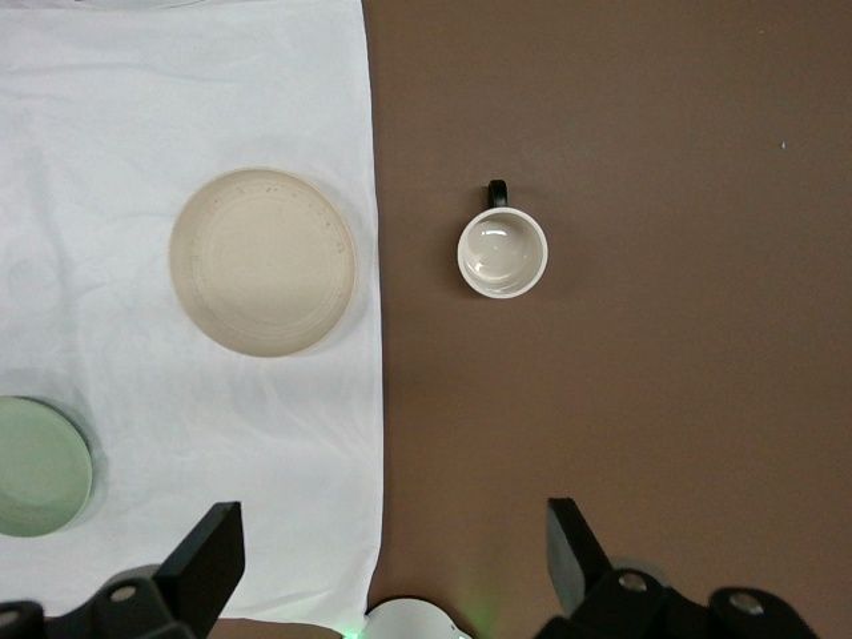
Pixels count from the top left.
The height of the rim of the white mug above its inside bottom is 52 millimeters.
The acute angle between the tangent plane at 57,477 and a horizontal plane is 0°.
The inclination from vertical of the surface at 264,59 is 90°.
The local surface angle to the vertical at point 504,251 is 81°.
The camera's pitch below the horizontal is 79°.
